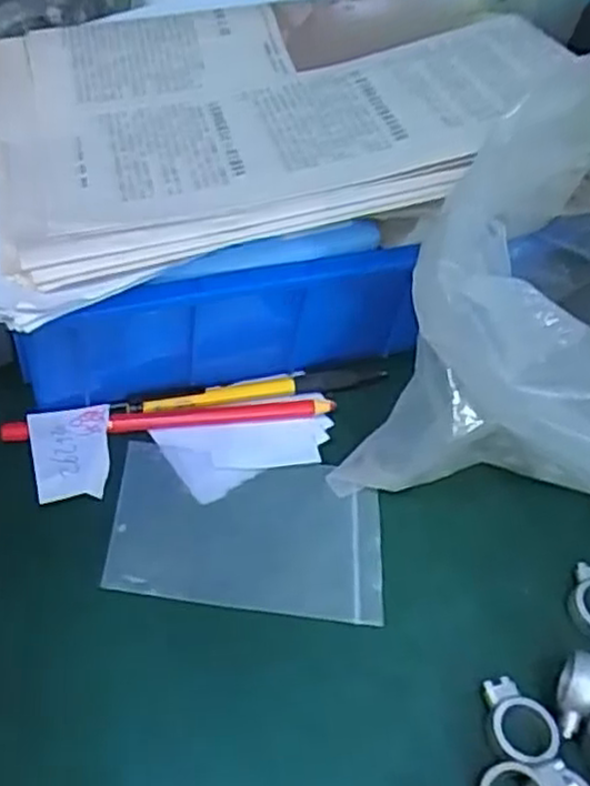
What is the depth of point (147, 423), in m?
0.39
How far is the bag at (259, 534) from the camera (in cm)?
35.9
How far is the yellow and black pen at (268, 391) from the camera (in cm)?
40.5
